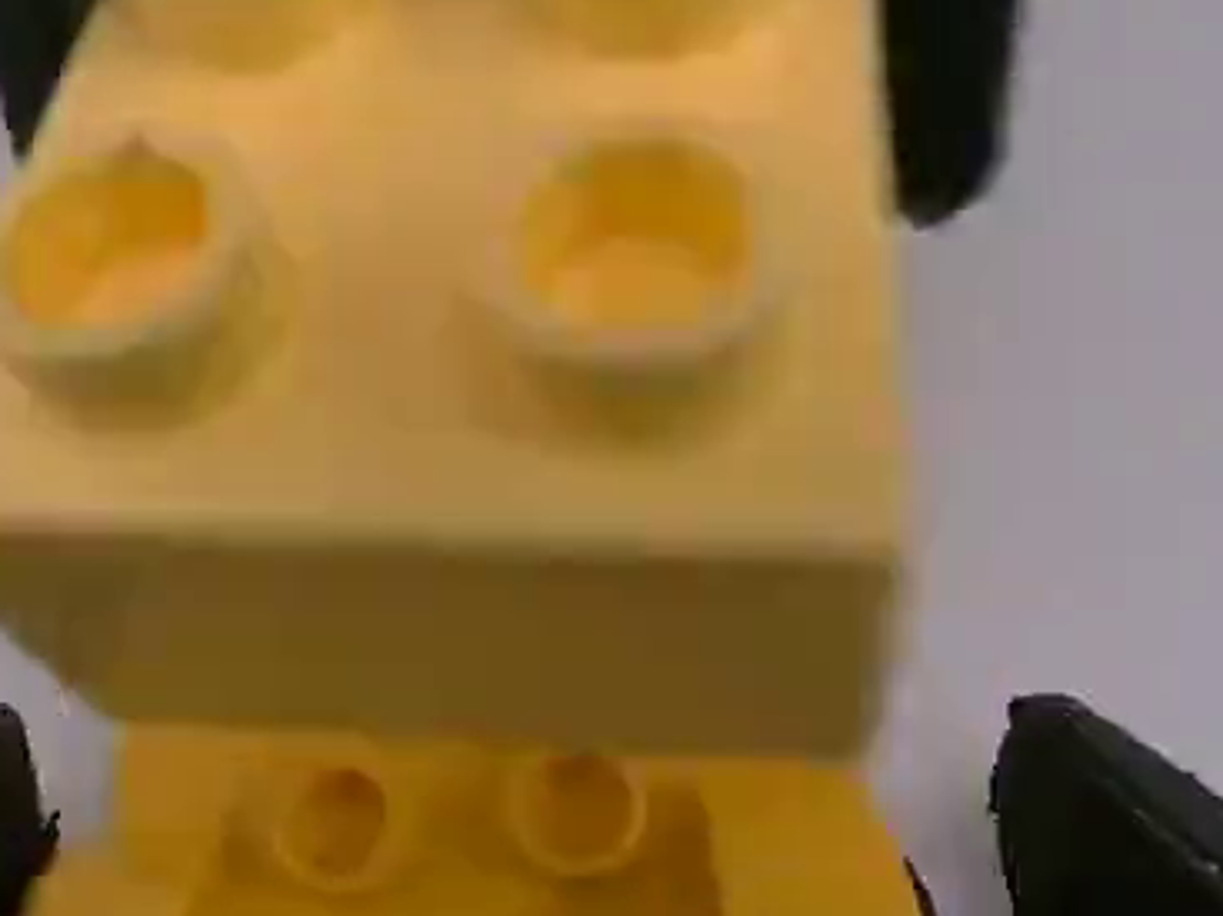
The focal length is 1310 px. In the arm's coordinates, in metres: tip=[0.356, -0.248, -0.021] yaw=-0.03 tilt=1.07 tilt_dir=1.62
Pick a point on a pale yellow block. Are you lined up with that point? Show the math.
Pale yellow block: at (424, 224)
Spot straight below the gripper: (521, 774)
Offset right in the image ≈ 0.005 m (measured in the arm's xy plane; from this camera angle, the point appears left of the landing spot)
Offset up in the image ≈ 0.004 m
Image right, in the arm's axes = (cos(yaw), sin(yaw)) = (cos(-0.03), sin(-0.03)) = (1.000, -0.030)
Image up, in the arm's axes = (-sin(yaw), cos(yaw)) = (0.030, 1.000)
Move = offset right × image right + offset up × image up = 0.005 × (1.000, -0.030) + 0.004 × (0.030, 1.000) = (0.005, 0.004) m
Goal = tip + move = (0.356, -0.248) + (0.005, 0.004) = (0.361, -0.244) m
Distance to move = √(0.005² + 0.004²) = 0.006 m
Lined up (within 0.02 m)? 0.006 < 0.02, so yes
